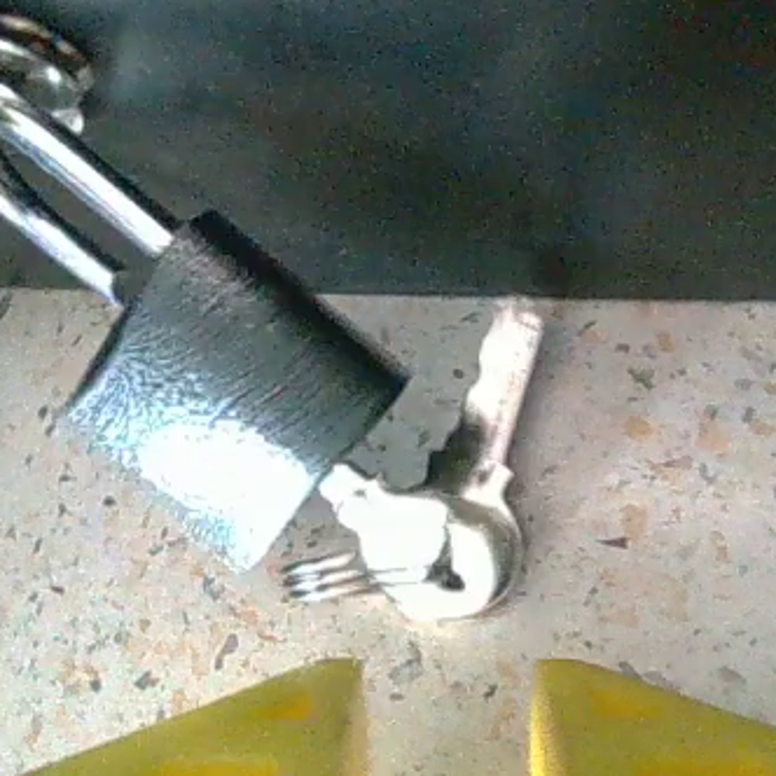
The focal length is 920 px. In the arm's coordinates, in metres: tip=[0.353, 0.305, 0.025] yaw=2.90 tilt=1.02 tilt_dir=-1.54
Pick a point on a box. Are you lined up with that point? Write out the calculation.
Box: pixel (667, 33)
Where the gripper would land if it went straight down: (496, 725)
Gap right in the picture ≈ 0.035 m
Gap up in the picture ≈ 0.045 m
Picture right, in the arm's axes = (cos(yaw), sin(yaw)) = (cos(2.90), sin(2.90)) = (-0.971, 0.239)
Picture up, in the arm's axes = (-sin(yaw), cos(yaw)) = (-0.239, -0.971)
Move = gap right × picture right + gap up × picture up = 0.035 × (-0.971, 0.239) + 0.045 × (-0.239, -0.971) = (-0.045, -0.035) m
New position = tip + move = (0.353, 0.305) + (-0.045, -0.035) = (0.308, 0.270) m
Length of the move = √((-0.045)² + (-0.035)²) = 0.057 m
Lined up (within 0.02 m)? 0.057 ≥ 0.02, so no
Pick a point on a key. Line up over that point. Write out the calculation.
Key: pixel (447, 550)
Where the gripper would land if it went straight down: (496, 725)
Gap right in the picture ≈ -0.002 m
Gap up in the picture ≈ 0.019 m
Picture right, in the arm's axes = (cos(yaw), sin(yaw)) = (cos(2.90), sin(2.90)) = (-0.971, 0.239)
Picture up, in the arm's axes = (-sin(yaw), cos(yaw)) = (-0.239, -0.971)
Move = gap right × picture right + gap up × picture up = -0.002 × (-0.971, 0.239) + 0.019 × (-0.239, -0.971) = (-0.003, -0.019) m
New position = tip + move = (0.353, 0.305) + (-0.003, -0.019) = (0.350, 0.286) m
Length of the move = √((-0.003)² + (-0.019)²) = 0.019 m
Lined up before moving (within 0.02 m)? 0.019 < 0.02, so yes
